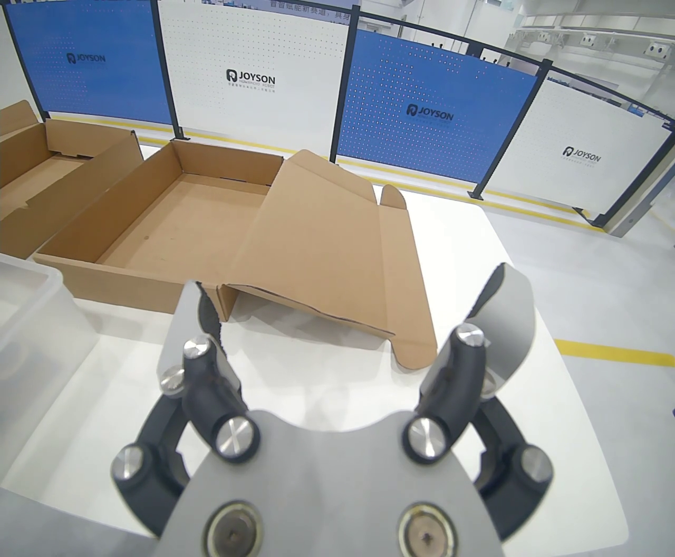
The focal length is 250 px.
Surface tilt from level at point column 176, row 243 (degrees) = 0
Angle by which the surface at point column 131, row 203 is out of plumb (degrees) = 4
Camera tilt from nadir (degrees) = 41
